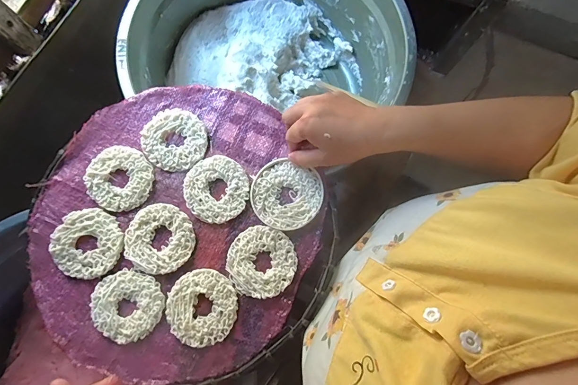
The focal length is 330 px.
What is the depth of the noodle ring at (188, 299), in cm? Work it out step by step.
Edges: (201, 268), (201, 348)
Physical size ≈ 9.0 cm
Size in the image = 348 - 268 = 80 px
Distance from the camera = focal length · physical size / size in the image = 330 · 9.0 / 80 = 37.1 cm
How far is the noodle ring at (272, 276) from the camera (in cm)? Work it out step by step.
Edges: (261, 225), (261, 299)
Physical size ≈ 8.6 cm
Size in the image = 299 - 225 = 74 px
Distance from the camera = focal length · physical size / size in the image = 330 · 8.6 / 74 = 38.4 cm
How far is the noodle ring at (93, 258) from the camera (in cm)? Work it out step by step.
Edges: (48, 244), (123, 244)
Physical size ≈ 8.8 cm
Size in the image = 123 - 48 = 75 px
Distance from the camera = focal length · physical size / size in the image = 330 · 8.8 / 75 = 38.7 cm
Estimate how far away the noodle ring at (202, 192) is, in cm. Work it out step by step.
Edges: (217, 154), (217, 224)
Physical size ≈ 8.5 cm
Size in the image = 224 - 154 = 70 px
Distance from the camera = focal length · physical size / size in the image = 330 · 8.5 / 70 = 40.1 cm
